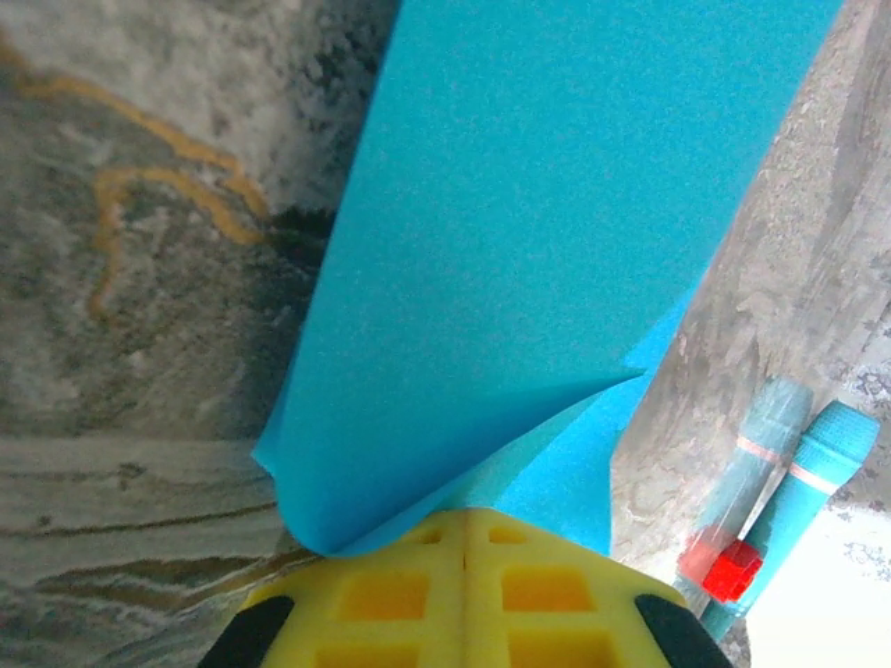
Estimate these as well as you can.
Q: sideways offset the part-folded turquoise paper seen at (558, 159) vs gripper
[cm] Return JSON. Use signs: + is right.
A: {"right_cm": 1.2}
